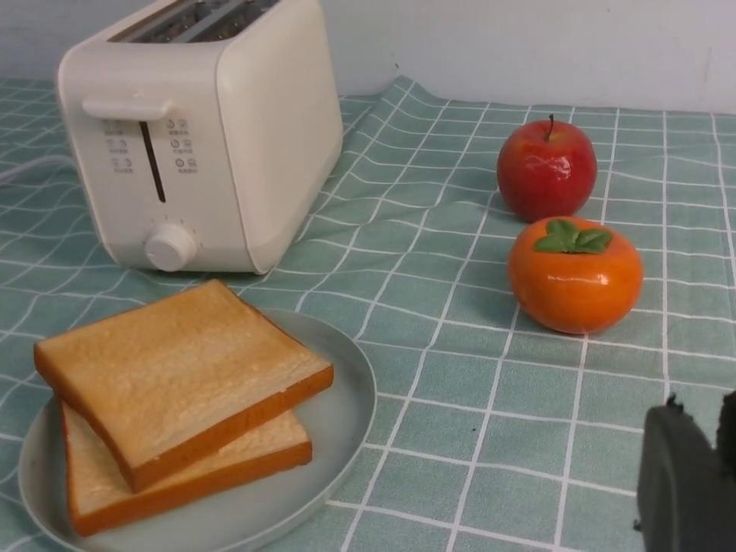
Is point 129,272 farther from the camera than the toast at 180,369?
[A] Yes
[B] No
[A] Yes
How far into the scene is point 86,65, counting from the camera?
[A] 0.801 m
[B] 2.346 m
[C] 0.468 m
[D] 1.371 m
[C] 0.468 m
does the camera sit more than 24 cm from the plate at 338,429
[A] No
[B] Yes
[B] Yes
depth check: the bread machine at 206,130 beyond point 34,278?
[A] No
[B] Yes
[A] No
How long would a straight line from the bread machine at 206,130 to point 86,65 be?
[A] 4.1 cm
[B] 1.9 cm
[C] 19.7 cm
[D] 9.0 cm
[D] 9.0 cm
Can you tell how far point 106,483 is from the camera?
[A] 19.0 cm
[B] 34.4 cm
[B] 34.4 cm
